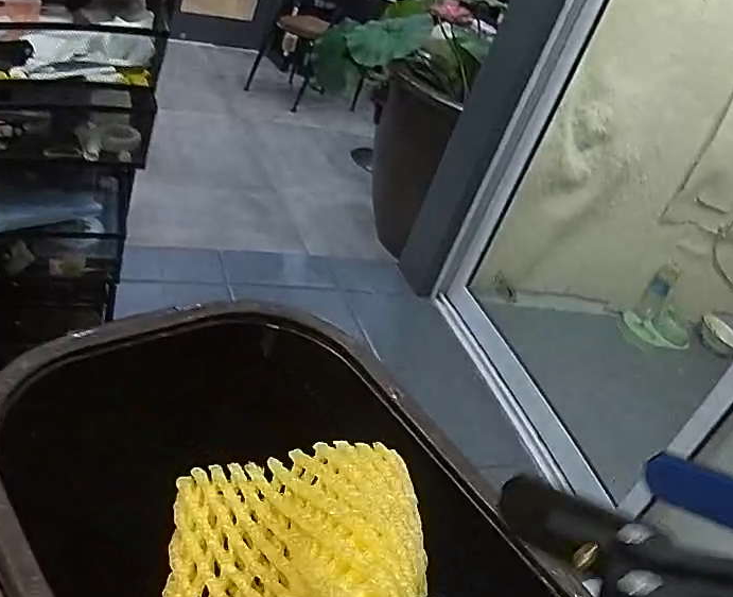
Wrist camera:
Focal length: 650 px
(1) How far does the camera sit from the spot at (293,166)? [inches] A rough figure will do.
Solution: 103in
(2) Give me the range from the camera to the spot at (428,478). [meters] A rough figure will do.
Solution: 0.32m
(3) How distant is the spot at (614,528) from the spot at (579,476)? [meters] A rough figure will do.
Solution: 1.27m
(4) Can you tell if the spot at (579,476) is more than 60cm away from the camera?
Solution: yes
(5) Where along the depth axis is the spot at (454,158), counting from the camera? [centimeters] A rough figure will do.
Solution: 164cm
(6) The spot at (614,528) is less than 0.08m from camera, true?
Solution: no
